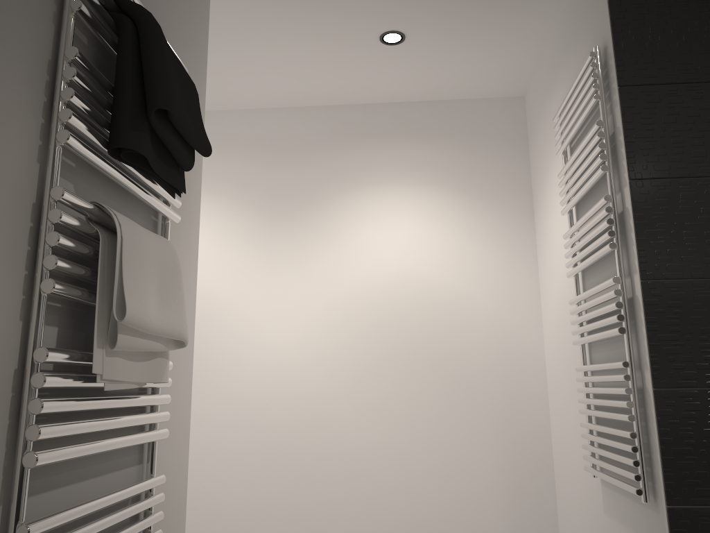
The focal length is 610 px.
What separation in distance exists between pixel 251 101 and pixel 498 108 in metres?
1.22

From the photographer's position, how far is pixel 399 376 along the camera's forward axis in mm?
2786

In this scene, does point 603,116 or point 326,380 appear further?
point 326,380

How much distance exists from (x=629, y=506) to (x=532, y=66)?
1.84m

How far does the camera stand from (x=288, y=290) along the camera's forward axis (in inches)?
115

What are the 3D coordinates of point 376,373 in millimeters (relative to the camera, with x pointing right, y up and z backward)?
(99, -577, -2798)

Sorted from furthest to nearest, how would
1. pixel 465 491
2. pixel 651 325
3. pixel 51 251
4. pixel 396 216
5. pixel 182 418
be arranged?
pixel 396 216 → pixel 465 491 → pixel 651 325 → pixel 182 418 → pixel 51 251

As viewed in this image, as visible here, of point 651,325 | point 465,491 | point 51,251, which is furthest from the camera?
point 465,491

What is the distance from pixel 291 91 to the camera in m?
2.97

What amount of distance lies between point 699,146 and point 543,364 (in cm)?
133

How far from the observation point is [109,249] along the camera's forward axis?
1017 millimetres

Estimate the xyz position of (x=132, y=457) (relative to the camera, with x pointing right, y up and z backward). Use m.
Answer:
(-0.44, -0.41, -1.21)

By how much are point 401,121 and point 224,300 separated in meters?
1.23

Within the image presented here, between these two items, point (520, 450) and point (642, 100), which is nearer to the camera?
point (642, 100)

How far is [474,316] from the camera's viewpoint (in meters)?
2.82

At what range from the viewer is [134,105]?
1.05 m

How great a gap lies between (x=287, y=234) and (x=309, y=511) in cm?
126

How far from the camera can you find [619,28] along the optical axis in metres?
1.79

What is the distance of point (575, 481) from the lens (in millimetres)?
2310

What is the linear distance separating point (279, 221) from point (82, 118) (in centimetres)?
195

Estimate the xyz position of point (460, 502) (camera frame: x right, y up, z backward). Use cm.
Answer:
(46, -110, -265)

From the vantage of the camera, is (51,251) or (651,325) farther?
(651,325)

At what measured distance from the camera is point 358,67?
9.01ft
